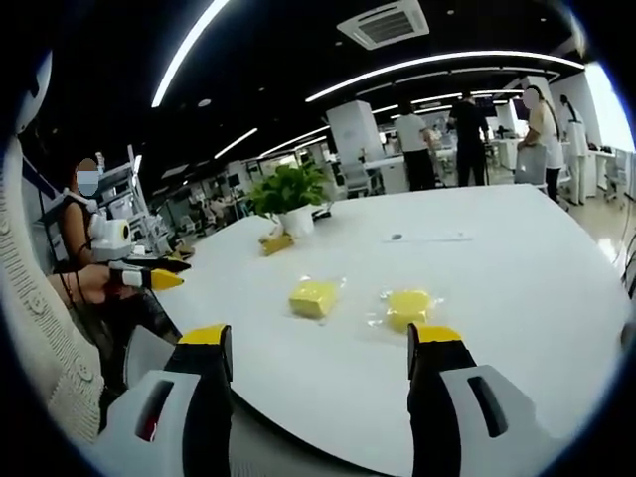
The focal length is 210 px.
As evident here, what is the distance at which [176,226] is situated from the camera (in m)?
5.066

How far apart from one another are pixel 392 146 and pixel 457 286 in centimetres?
573.0

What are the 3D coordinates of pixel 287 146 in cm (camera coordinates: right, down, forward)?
(-92.7, -255.2, 564.6)

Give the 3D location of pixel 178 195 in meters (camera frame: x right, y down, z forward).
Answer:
(-4.200, -1.174, 5.134)

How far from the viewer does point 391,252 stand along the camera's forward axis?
0.572m

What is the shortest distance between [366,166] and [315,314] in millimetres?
3351

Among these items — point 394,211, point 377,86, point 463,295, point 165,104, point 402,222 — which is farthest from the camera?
point 377,86

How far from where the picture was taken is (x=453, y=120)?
2025 millimetres

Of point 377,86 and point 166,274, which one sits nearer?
point 166,274

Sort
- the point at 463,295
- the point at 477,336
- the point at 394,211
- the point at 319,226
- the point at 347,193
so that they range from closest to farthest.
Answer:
the point at 477,336 < the point at 463,295 < the point at 394,211 < the point at 319,226 < the point at 347,193

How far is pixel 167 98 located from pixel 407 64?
4.175 metres

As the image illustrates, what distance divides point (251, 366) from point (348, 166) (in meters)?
3.705

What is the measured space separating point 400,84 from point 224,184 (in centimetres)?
597.0

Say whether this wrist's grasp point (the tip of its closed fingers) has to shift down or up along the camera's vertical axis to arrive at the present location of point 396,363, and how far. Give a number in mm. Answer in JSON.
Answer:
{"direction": "down", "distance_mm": 138}

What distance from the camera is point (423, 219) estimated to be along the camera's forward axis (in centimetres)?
71.7

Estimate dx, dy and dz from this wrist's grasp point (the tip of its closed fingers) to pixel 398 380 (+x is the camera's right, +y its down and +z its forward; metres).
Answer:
(0.100, 0.149, 0.100)

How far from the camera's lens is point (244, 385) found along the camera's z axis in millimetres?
280

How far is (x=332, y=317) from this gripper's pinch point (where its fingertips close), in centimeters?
29.9

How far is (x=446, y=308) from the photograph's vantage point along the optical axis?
316 mm

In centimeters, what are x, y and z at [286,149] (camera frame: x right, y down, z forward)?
(-95.7, -246.9, 567.6)

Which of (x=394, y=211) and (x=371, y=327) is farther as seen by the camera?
(x=394, y=211)

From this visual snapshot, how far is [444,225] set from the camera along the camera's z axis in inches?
24.19

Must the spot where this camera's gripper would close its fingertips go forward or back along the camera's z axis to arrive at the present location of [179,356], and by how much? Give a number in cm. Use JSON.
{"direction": "back", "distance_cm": 6.1}

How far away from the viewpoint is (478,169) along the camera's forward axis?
2.112 m

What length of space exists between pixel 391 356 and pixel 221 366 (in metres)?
0.288

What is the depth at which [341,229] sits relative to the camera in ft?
2.899
